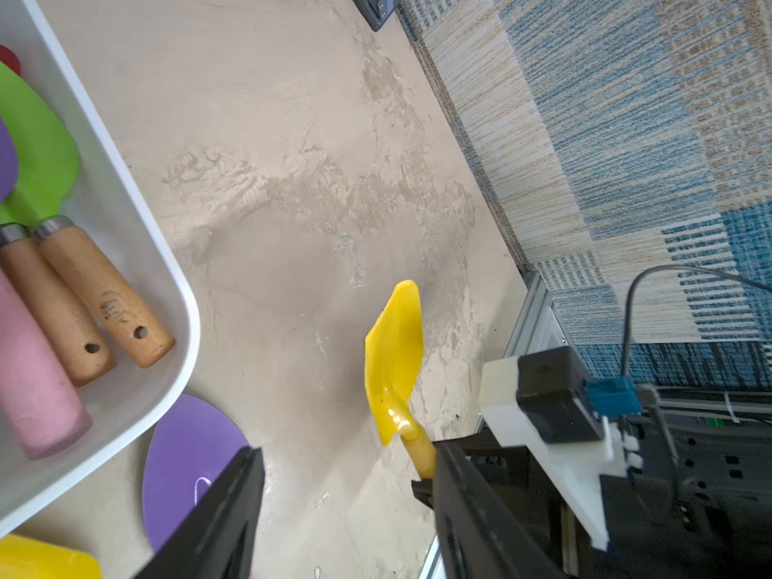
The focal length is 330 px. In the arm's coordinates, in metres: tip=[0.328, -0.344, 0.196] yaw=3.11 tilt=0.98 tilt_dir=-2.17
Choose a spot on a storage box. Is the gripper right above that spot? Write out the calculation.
Storage box: pixel (195, 320)
Spot straight below the gripper: (192, 418)
Offset right in the image ≈ -0.021 m
Offset up in the image ≈ 0.050 m
Image right, in the arm's axes = (cos(yaw), sin(yaw)) = (cos(3.11), sin(3.11)) = (-1.000, 0.032)
Image up, in the arm's axes = (-sin(yaw), cos(yaw)) = (-0.032, -1.000)
Move = offset right × image right + offset up × image up = -0.021 × (-1.000, 0.032) + 0.050 × (-0.032, -1.000) = (0.019, -0.051) m
Target = tip + move = (0.328, -0.344) + (0.019, -0.051) = (0.347, -0.395) m
Distance to move = √(0.019² + (-0.051)²) = 0.054 m
Lined up (within 0.02 m)? 0.054 ≥ 0.02, so no
